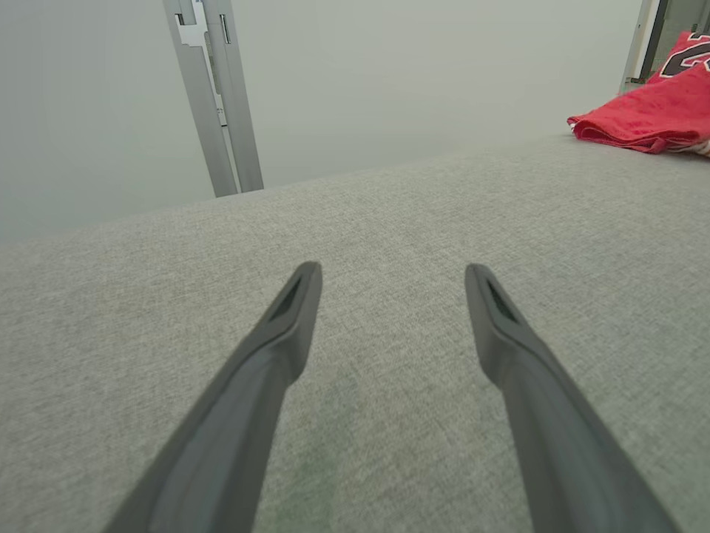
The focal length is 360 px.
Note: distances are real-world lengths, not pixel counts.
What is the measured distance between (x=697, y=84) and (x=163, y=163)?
66.0 cm

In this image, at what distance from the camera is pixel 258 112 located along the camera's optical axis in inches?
21.79

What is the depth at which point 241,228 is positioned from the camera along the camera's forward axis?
0.742ft

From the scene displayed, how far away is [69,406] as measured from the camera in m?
0.122

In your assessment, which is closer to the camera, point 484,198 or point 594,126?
point 484,198

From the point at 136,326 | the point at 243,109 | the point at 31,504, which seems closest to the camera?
the point at 31,504

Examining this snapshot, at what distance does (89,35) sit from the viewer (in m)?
0.431

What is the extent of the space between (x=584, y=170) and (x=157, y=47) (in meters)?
0.524

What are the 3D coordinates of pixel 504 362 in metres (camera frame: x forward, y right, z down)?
(0.084, 0.035, 0.023)

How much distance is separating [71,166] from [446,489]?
0.595m

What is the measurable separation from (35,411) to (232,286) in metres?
0.079

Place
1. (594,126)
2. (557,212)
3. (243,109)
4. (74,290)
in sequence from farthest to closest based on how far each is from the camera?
(243,109)
(594,126)
(557,212)
(74,290)

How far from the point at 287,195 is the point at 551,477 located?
25.0 centimetres

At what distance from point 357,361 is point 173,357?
0.068 m

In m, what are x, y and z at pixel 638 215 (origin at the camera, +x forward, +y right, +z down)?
(0.212, 0.180, -0.032)

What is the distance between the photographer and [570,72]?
0.772m

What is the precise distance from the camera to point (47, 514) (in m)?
0.095

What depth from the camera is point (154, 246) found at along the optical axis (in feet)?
0.695

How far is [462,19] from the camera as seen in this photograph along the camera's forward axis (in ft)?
1.999

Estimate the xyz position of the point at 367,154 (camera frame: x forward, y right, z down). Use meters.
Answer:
(0.666, 0.025, -0.210)

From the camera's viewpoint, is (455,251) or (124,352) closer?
(124,352)

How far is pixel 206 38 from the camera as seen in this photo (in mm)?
483

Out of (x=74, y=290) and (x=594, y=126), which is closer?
(x=74, y=290)
